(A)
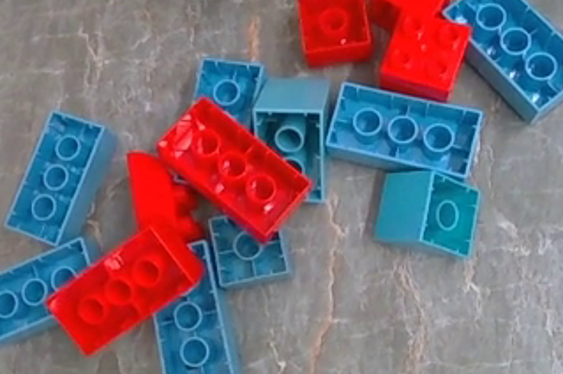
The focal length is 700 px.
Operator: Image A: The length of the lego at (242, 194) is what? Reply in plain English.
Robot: In real life, the lego at (242, 194) is about 6.5 cm long.
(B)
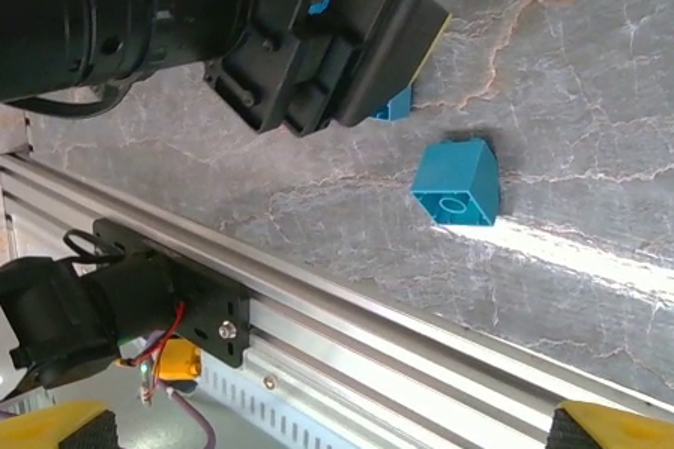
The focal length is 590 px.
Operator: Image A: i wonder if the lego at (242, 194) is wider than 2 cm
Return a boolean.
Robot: True
